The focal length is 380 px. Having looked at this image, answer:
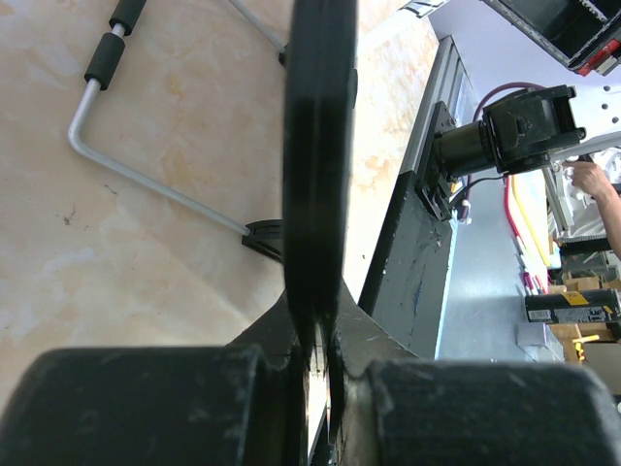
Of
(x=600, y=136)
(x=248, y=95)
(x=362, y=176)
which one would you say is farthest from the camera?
(x=600, y=136)

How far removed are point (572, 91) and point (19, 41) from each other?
1.536 feet

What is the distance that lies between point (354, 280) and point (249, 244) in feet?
0.385

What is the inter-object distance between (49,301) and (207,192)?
95mm

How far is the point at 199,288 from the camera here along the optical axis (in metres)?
0.201

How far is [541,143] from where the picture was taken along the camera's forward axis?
15.79 inches

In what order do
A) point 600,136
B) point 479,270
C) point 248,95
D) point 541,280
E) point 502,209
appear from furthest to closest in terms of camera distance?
point 541,280
point 502,209
point 479,270
point 600,136
point 248,95

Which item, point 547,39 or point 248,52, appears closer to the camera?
point 547,39

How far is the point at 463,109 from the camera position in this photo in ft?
2.170

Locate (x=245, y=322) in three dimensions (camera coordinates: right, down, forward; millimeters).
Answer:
(-41, 52, 221)

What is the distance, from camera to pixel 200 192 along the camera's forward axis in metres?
0.212

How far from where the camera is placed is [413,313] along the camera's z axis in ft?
1.245

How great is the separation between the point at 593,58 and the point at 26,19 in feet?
0.883

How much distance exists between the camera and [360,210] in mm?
343

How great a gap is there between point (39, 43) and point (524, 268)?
0.864m

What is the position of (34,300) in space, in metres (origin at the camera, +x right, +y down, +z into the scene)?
(-0.109, 0.026, 0.145)

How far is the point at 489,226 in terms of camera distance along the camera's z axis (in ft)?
2.168

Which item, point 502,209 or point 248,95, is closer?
point 248,95

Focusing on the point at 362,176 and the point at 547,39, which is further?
the point at 362,176

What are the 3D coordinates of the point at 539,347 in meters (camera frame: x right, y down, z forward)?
(0.384, 0.195, 0.645)

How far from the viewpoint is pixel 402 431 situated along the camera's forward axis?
0.035m

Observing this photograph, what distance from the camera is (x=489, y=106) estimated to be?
17.05 inches

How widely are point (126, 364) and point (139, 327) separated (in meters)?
0.149
